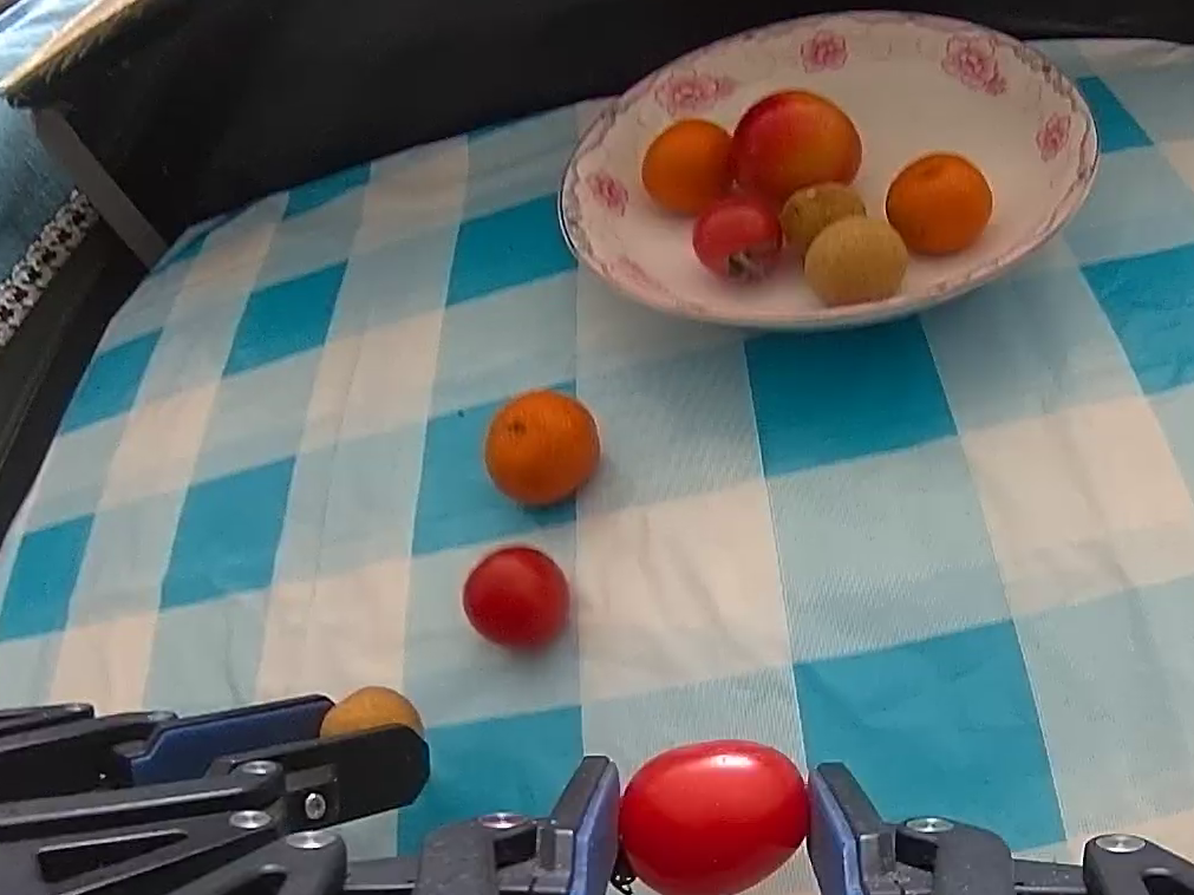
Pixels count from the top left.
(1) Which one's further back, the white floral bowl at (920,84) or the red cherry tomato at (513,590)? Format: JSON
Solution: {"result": "white floral bowl"}
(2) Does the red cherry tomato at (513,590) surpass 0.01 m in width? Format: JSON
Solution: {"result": true}
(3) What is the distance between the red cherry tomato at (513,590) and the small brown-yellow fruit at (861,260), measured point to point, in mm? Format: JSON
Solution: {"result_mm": 133}
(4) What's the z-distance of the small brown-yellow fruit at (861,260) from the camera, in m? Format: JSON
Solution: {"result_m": 0.236}
